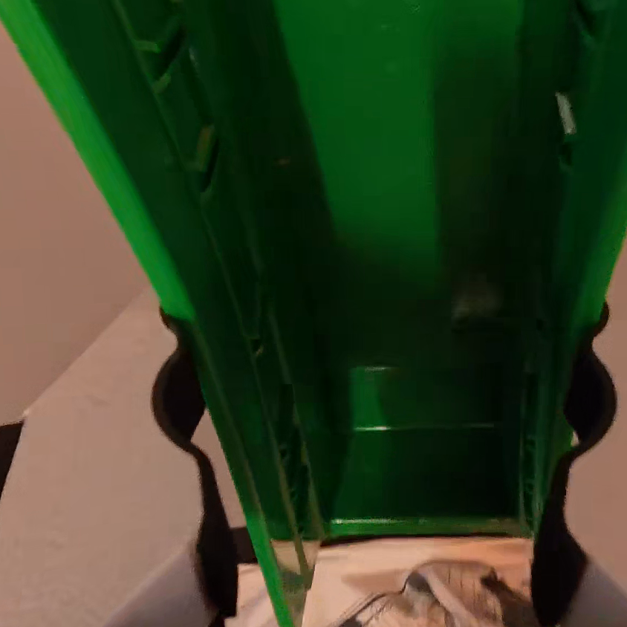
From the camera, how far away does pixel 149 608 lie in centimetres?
6.6

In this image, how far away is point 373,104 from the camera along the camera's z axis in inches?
6.98

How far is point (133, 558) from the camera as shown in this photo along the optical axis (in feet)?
0.234

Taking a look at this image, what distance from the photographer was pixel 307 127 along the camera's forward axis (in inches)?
7.24

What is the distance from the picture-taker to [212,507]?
0.077m

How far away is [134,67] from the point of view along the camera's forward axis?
10.6cm

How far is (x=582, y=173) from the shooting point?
0.355 feet

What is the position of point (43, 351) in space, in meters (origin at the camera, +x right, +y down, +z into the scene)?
(-0.171, 0.026, 0.418)

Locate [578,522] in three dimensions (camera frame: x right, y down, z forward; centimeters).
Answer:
(3.3, 2.6, 6.9)

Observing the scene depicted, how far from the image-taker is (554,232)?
5.12 inches

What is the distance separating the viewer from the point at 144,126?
107mm
